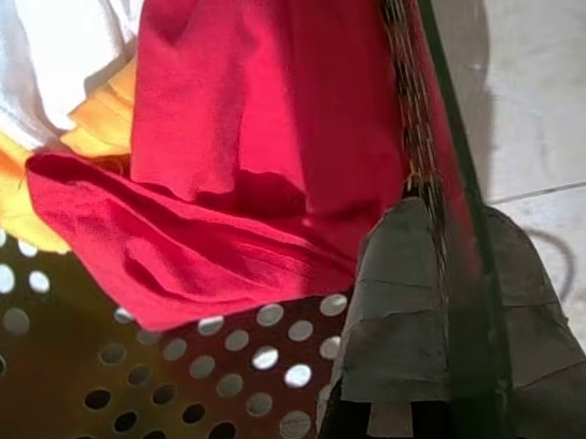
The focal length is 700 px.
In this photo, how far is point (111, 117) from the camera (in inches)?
12.89

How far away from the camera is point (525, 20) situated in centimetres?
41.8

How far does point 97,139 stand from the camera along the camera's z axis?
0.330 metres

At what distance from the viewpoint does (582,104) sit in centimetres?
44.4

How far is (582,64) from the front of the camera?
42.9cm

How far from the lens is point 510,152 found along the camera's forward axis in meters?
0.467

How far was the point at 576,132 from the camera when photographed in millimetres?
456

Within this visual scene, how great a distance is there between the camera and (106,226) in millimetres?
320

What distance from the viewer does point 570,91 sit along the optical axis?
1.443 ft

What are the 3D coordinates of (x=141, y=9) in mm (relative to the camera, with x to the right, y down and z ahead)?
(-63, -89, 308)
